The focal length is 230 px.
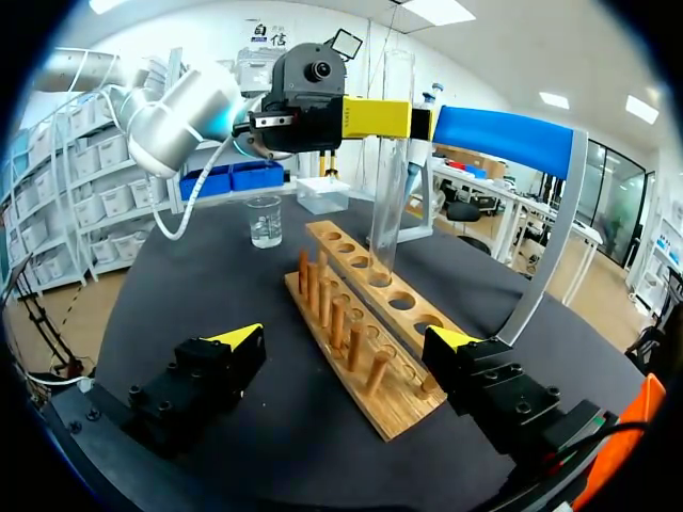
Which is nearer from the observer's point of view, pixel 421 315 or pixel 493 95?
pixel 421 315

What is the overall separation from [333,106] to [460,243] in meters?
0.427

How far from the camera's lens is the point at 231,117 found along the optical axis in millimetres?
234

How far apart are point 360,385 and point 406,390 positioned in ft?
0.133

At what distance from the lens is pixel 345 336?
215 mm

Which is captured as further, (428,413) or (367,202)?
(367,202)

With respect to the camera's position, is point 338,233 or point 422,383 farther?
point 338,233

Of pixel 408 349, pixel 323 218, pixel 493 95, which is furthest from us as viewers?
pixel 493 95

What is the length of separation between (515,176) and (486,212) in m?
2.442

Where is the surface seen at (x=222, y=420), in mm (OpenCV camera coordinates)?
(-107, 149, 129)

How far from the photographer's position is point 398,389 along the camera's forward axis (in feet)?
0.537

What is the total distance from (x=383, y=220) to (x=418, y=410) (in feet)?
0.520

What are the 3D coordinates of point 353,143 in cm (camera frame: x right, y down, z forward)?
(8.9, -123.2, 242.5)

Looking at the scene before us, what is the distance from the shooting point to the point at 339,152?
239.5 centimetres

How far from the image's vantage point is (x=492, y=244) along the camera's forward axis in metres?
1.869

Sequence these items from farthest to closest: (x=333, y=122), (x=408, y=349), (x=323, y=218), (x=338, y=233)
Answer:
(x=323, y=218)
(x=338, y=233)
(x=408, y=349)
(x=333, y=122)

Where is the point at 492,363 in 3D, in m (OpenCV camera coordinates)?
(0.053, 0.041, 0.061)

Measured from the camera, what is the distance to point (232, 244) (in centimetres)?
39.6

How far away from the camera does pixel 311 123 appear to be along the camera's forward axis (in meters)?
0.156

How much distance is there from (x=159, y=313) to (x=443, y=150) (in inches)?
140.66

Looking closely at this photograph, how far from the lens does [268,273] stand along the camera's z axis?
0.327 m

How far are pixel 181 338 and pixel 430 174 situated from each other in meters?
0.484

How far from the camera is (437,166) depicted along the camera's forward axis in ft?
6.199
